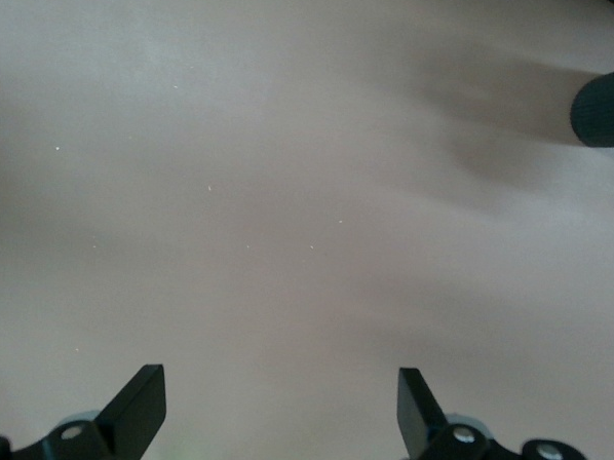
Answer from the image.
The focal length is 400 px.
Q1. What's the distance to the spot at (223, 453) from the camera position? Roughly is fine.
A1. ~65 centimeters

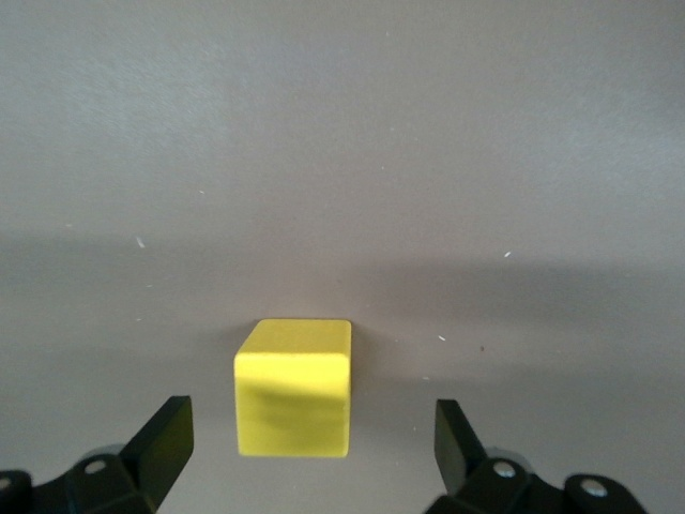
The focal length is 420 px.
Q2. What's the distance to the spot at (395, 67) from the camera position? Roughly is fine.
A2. ~20 centimeters

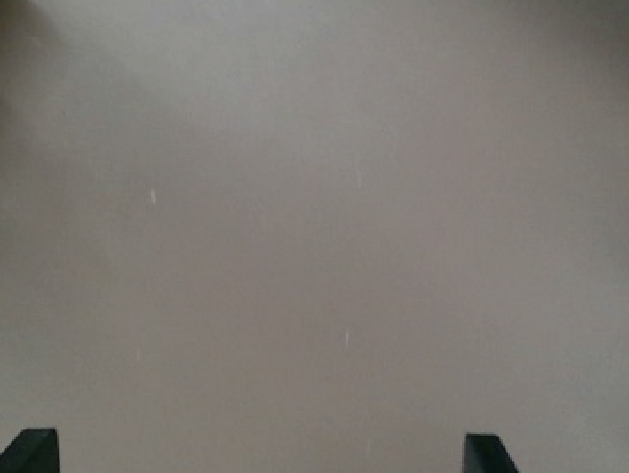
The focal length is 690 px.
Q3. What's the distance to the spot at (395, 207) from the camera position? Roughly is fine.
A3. ~62 centimeters

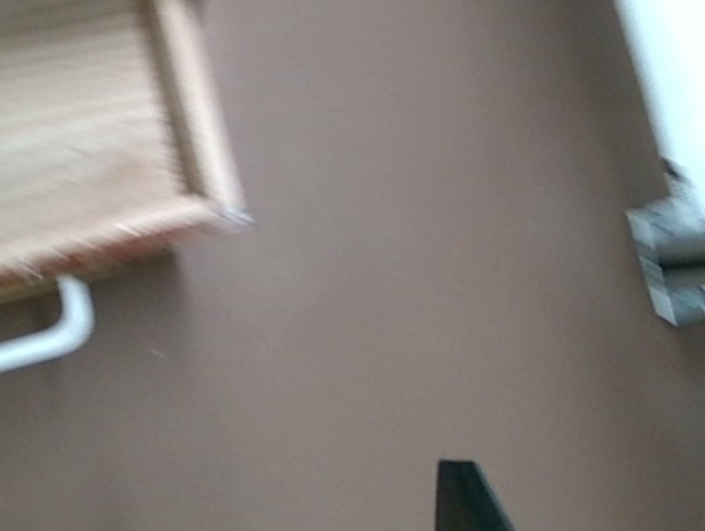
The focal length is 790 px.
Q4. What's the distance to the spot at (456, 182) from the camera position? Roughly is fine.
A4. ~60 centimeters

